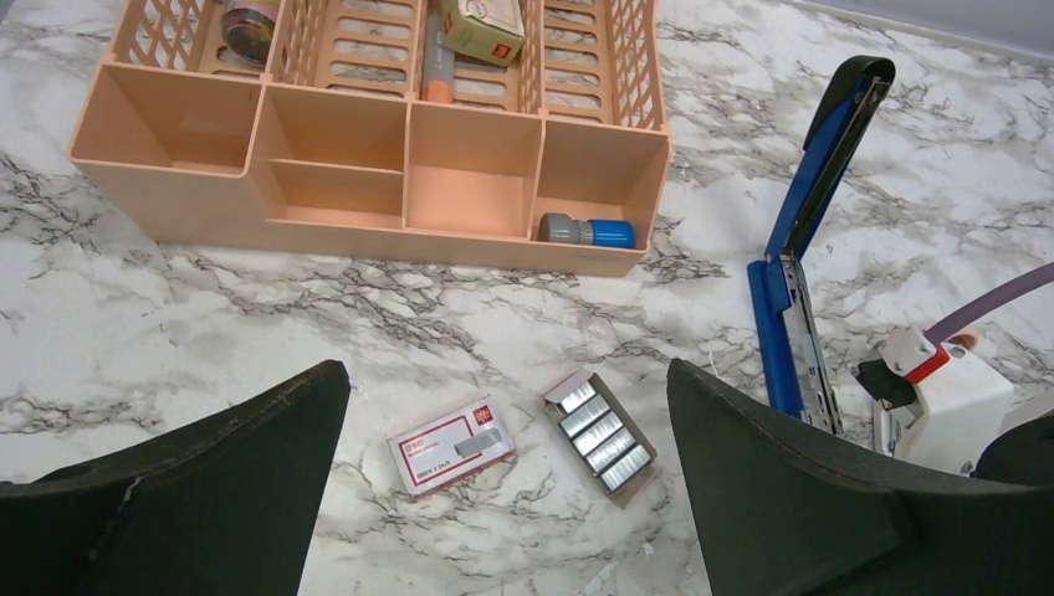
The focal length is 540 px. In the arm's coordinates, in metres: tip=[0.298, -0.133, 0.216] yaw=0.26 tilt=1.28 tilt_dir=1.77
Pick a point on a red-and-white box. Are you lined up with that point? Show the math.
Red-and-white box: pixel (462, 441)
Going straight down, the gripper lands at: (454, 457)
Offset right in the image ≈ 0.005 m
Offset up in the image ≈ 0.010 m
Image right, in the arm's axes = (cos(yaw), sin(yaw)) = (cos(0.26), sin(0.26)) = (0.966, 0.257)
Image up, in the arm's axes = (-sin(yaw), cos(yaw)) = (-0.257, 0.966)
Move = offset right × image right + offset up × image up = 0.005 × (0.966, 0.257) + 0.010 × (-0.257, 0.966) = (0.002, 0.011) m
Target = tip + move = (0.298, -0.133) + (0.002, 0.011) = (0.300, -0.122) m
Length of the move = √(0.002² + 0.011²) = 0.011 m
Lined up (within 0.02 m)? 0.011 < 0.02, so yes
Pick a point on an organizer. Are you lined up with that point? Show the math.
Organizer: pixel (287, 155)
Going straight down, the gripper lands at: (454, 457)
Offset right in the image ≈ -0.118 m
Offset up in the image ≈ 0.182 m
Image right, in the arm's axes = (cos(yaw), sin(yaw)) = (cos(0.26), sin(0.26)) = (0.966, 0.257)
Image up, in the arm's axes = (-sin(yaw), cos(yaw)) = (-0.257, 0.966)
Move = offset right × image right + offset up × image up = -0.118 × (0.966, 0.257) + 0.182 × (-0.257, 0.966) = (-0.161, 0.145) m
Target = tip + move = (0.298, -0.133) + (-0.161, 0.145) = (0.137, 0.012) m
Length of the move = √((-0.161)² + 0.145²) = 0.217 m
Lined up (within 0.02 m)? 0.217 ≥ 0.02, so no
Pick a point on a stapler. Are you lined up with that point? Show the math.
Stapler: pixel (861, 81)
Going straight down, the gripper lands at: (454, 457)
Offset right in the image ≈ 0.225 m
Offset up in the image ≈ 0.208 m
Image right, in the arm's axes = (cos(yaw), sin(yaw)) = (cos(0.26), sin(0.26)) = (0.966, 0.257)
Image up, in the arm's axes = (-sin(yaw), cos(yaw)) = (-0.257, 0.966)
Move = offset right × image right + offset up × image up = 0.225 × (0.966, 0.257) + 0.208 × (-0.257, 0.966) = (0.164, 0.259) m
Target = tip + move = (0.298, -0.133) + (0.164, 0.259) = (0.462, 0.126) m
Length of the move = √(0.164² + 0.259²) = 0.307 m
Lined up (within 0.02 m)? 0.307 ≥ 0.02, so no
